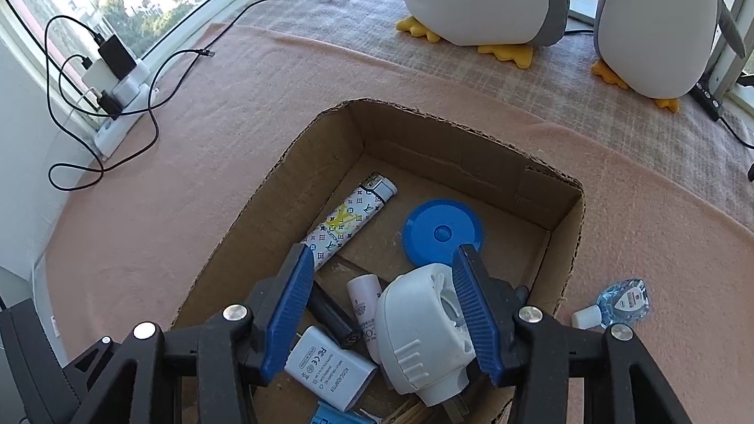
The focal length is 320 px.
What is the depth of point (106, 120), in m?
0.353
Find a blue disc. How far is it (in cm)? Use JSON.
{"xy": [442, 232], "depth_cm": 19.0}
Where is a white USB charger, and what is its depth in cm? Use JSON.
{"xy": [328, 372], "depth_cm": 15.2}
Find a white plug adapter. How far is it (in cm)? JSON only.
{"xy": [422, 333], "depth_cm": 12.6}
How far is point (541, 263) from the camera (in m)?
0.180
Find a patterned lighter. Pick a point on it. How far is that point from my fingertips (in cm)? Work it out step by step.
Where the fingertips would meet: at (384, 256), depth ≈ 12.9 cm
Patterned lighter: at (349, 220), depth ≈ 21.0 cm
Forward = object depth - fingertip depth = 21.0 - 12.9 = 8.1 cm
Right of the fingertips ≈ -2.3 cm
Down from the fingertips ≈ -0.2 cm
Straight-line distance = √(forward² + right² + down²) = √(8.1² + (-2.3)² + (-0.2)²) = 8.4 cm
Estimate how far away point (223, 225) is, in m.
0.250
